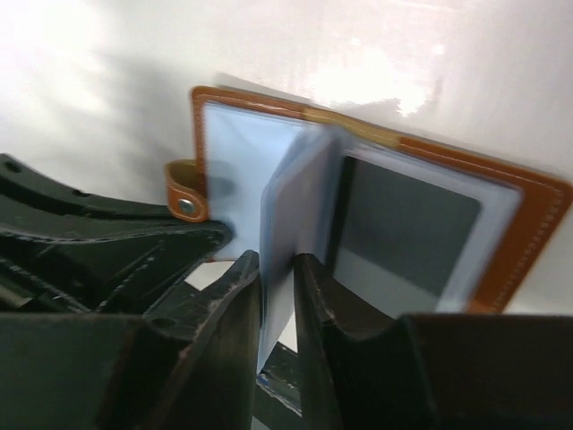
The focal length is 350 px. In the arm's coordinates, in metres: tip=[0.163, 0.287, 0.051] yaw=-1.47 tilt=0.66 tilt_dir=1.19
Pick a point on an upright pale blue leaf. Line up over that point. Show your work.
Upright pale blue leaf: pixel (299, 188)
Going straight down, the gripper lands at: (324, 218)
Error right in the image ≈ 0.010 m, ignoring height (the point only appears left of the landing spot because of the viewpoint)
Error up in the image ≈ 0.039 m
Image right, in the arm's axes = (cos(yaw), sin(yaw)) = (cos(-1.47), sin(-1.47)) = (0.101, -0.995)
Image up, in the arm's axes = (-sin(yaw), cos(yaw)) = (0.995, 0.101)
Move = error right × image right + error up × image up = 0.010 × (0.101, -0.995) + 0.039 × (0.995, 0.101) = (0.040, -0.006) m
Target = tip + move = (0.163, 0.287) + (0.040, -0.006) = (0.203, 0.281) m
Length of the move = √(0.040² + (-0.006)²) = 0.040 m
Lined up to begin with (within 0.02 m)? 0.040 ≥ 0.02, so no
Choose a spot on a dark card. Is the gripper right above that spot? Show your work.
Dark card: pixel (407, 228)
Going straight down, the gripper lands at: (324, 218)
Error right in the image ≈ 0.041 m
Error up in the image ≈ 0.013 m, ignoring height (the point only appears below the landing spot because of the viewpoint)
Image right, in the arm's axes = (cos(yaw), sin(yaw)) = (cos(-1.47), sin(-1.47)) = (0.101, -0.995)
Image up, in the arm's axes = (-sin(yaw), cos(yaw)) = (0.995, 0.101)
Move = error right × image right + error up × image up = 0.041 × (0.101, -0.995) + 0.013 × (0.995, 0.101) = (0.017, -0.039) m
Target = tip + move = (0.163, 0.287) + (0.017, -0.039) = (0.180, 0.248) m
Length of the move = √(0.017² + (-0.039)²) = 0.043 m
Lined up (within 0.02 m)? 0.043 ≥ 0.02, so no
